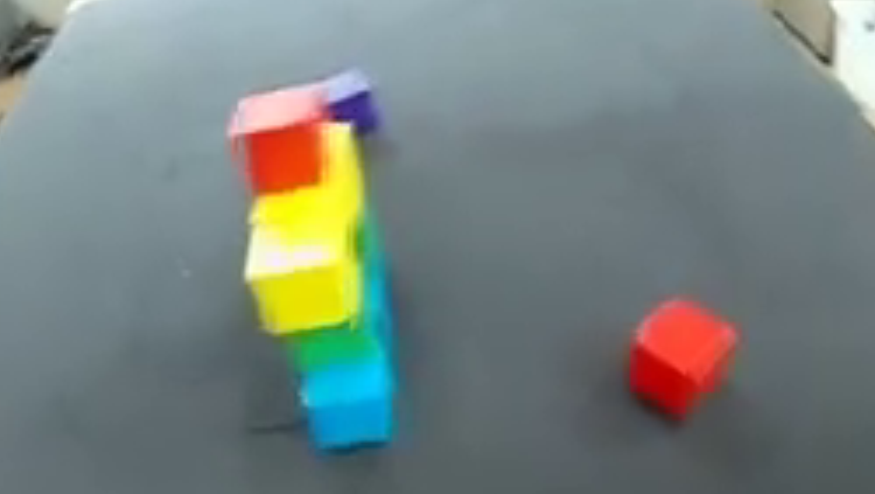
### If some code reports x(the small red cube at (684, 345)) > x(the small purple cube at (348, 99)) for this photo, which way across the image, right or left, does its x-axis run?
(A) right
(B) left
(A)

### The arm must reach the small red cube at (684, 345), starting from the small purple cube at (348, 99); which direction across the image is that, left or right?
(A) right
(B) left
(A)

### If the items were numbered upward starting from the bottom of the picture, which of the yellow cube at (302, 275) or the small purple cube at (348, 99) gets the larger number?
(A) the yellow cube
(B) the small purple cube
(B)

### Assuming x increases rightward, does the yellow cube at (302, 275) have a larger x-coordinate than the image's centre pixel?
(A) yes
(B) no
(B)

